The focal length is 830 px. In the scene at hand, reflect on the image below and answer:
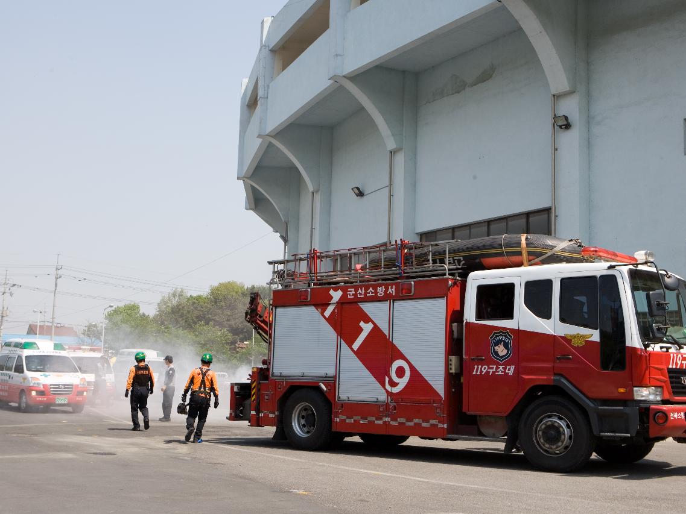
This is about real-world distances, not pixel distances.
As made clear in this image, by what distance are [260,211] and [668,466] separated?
110 ft

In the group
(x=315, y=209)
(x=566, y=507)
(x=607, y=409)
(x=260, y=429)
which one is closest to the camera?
(x=566, y=507)

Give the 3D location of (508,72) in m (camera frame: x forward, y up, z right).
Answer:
(21.79, 4.89, 4.36)

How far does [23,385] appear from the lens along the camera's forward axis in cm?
2330

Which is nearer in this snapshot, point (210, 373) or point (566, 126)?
point (210, 373)

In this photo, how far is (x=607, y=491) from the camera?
28.9 feet

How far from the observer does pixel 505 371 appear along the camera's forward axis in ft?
37.1

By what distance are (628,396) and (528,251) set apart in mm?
2564

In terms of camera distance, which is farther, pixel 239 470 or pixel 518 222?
pixel 518 222

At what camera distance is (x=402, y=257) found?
12901mm

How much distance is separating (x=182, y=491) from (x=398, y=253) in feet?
19.1

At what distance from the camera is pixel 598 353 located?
10.5 m

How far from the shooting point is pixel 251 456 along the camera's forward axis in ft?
40.1

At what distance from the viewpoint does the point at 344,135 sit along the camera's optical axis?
31016mm

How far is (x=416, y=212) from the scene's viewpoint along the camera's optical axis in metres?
25.2

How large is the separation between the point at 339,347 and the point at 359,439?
377 cm

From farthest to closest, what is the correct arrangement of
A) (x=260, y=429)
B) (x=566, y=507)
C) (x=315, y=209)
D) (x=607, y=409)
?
(x=315, y=209) > (x=260, y=429) > (x=607, y=409) > (x=566, y=507)

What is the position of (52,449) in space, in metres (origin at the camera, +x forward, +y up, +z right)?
(12.74, -2.96, -4.48)

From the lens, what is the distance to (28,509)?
7187 mm

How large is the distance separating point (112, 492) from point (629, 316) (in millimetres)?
6397

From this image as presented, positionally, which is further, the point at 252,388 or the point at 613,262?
the point at 252,388

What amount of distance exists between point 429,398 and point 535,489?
129 inches

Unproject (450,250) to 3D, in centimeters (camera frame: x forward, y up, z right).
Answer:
(1264, 9, 165)
